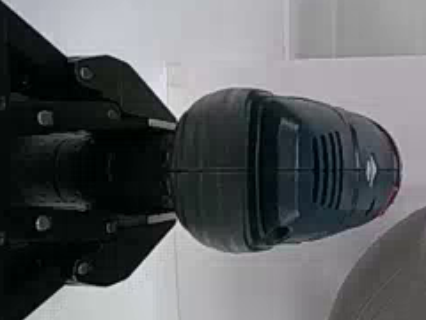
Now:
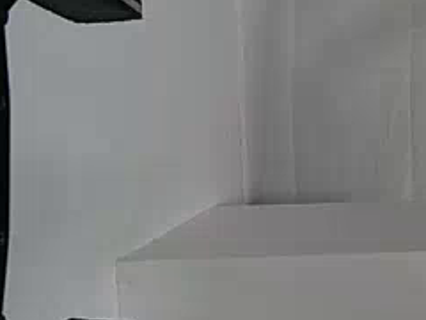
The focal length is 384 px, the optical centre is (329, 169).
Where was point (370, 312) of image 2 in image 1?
[419, 118]
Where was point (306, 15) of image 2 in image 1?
out of view
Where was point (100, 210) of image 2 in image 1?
[152, 1]
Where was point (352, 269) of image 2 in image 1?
[402, 72]
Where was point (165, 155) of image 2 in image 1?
[214, 3]
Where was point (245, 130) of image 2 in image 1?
[289, 44]
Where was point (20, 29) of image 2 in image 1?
out of view
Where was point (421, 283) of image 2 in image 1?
out of view
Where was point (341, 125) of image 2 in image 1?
[386, 39]
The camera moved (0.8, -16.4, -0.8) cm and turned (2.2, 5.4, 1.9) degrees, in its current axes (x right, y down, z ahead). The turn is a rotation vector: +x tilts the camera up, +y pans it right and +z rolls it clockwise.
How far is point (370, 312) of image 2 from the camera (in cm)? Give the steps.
Match in image 1: (419, 118)
Lens distortion: small
With the camera's turn undone = (419, 118) rotated by (-2.2, -5.4, -1.9) degrees = (380, 131)
Shift in y = 131 - 312 = -181 px
Pixels from centre = 131 - 169 = -38 px
Depth = (focal length × move down - pixels from centre × move ahead) / shift = (384 × (-16.4) - (-38) × (-0.8)) / (-181) = (-6297.6 - 30.4) / (-181) = -6328 / (-181) = 35.0 cm
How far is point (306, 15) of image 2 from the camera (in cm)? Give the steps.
Match in image 1: out of view, so can't triangulate
Estimated depth ≈ 90.0 cm
